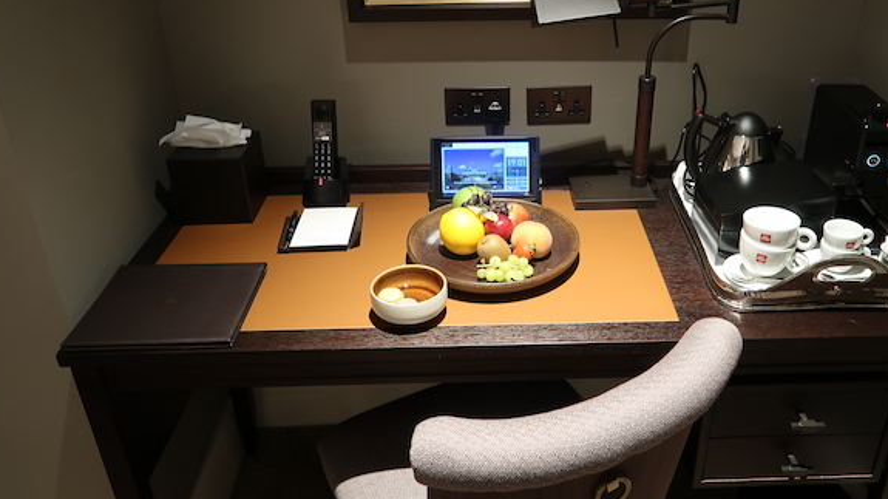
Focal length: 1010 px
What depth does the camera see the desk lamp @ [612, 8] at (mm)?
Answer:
about 1661 mm
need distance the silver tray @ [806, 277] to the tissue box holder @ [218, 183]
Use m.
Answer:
about 0.997 m
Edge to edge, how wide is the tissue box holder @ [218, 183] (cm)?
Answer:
about 12.6 cm
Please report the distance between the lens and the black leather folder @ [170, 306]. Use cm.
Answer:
about 155.3 cm
